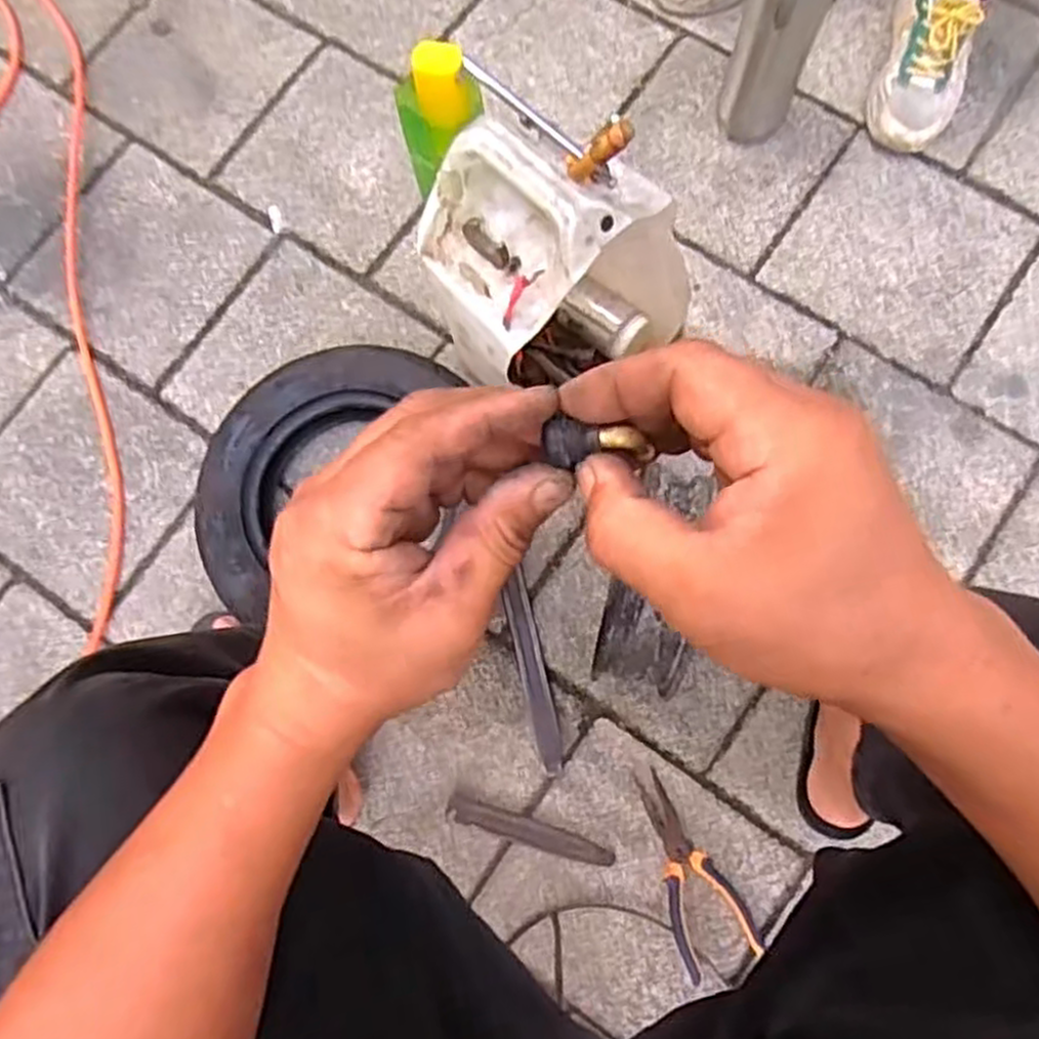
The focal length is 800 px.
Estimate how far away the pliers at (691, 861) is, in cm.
79.0
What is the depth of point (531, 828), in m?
0.81
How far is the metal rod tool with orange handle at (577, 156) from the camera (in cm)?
61.4
